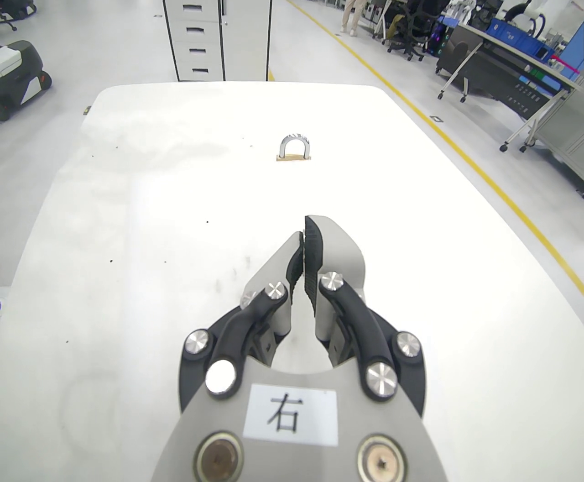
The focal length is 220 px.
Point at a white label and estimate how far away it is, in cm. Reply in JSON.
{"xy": [280, 414], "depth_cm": 4.8}
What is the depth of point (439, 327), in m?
0.199
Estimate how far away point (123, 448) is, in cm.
12.4
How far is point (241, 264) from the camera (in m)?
0.215
